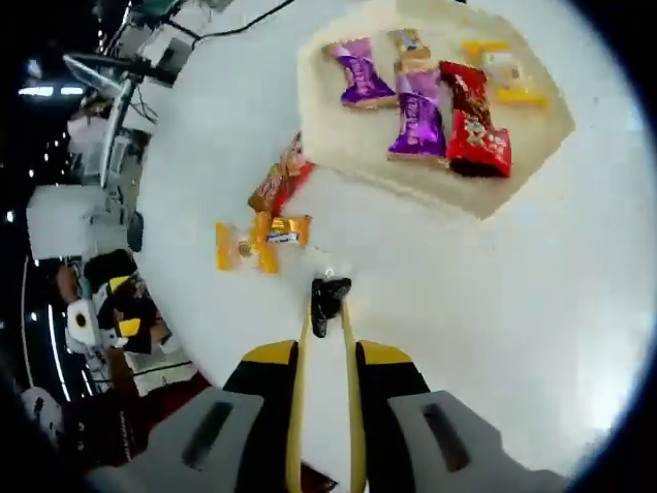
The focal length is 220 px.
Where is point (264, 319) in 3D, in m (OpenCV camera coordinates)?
(-0.062, 0.072, 0.198)

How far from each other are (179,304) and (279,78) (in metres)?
0.346

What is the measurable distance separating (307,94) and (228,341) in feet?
0.889

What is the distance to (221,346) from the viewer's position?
0.239 meters

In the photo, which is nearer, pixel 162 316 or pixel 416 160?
pixel 416 160

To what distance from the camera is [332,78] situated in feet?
0.435

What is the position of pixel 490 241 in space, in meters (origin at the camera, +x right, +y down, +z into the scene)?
(0.108, -0.003, 0.116)

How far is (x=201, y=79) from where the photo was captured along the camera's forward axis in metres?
0.232

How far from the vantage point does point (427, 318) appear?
0.449ft

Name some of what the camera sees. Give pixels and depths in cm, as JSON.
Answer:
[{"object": "small dark wrapped candy", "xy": [327, 300], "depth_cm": 15.6}, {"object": "white desk", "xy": [495, 338], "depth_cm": 11.4}, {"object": "tray", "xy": [434, 179], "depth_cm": 11.9}]

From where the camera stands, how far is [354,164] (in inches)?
5.07

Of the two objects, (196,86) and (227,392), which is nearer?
(227,392)

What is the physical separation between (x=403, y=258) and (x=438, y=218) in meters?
0.037

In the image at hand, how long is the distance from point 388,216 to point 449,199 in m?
0.048

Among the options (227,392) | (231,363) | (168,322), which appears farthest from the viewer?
(168,322)

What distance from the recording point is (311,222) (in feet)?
0.552

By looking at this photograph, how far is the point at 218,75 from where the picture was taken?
0.213m

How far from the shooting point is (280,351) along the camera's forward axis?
0.094 metres
